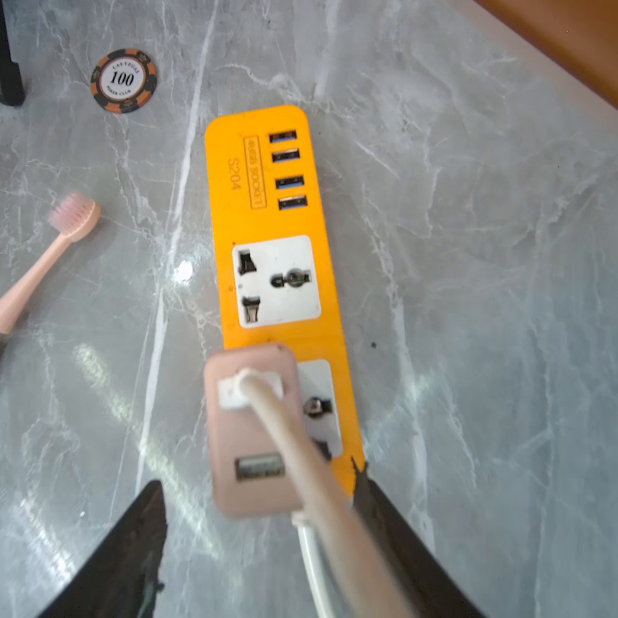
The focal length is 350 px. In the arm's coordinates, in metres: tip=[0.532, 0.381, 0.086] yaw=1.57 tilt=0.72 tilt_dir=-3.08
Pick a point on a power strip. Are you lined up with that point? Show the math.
Power strip: at (277, 286)
Going straight down, the gripper lands at: (270, 458)
Error right in the picture ~ 0.003 m
Error up in the picture ~ 0.067 m
Picture right, in the arm's axes = (cos(yaw), sin(yaw)) = (cos(1.57), sin(1.57)) = (0.001, 1.000)
Picture up, in the arm's axes = (-sin(yaw), cos(yaw)) = (-1.000, 0.001)
Move = error right * picture right + error up * picture up = 0.003 * (0.001, 1.000) + 0.067 * (-1.000, 0.001) = (-0.067, 0.003) m
Target = tip + move = (0.532, 0.381) + (-0.067, 0.003) = (0.465, 0.384) m
Length of the move = sqrt((-0.067)**2 + 0.003**2) = 0.067 m
Lined up (within 0.02 m)? 0.067 >= 0.02, so no
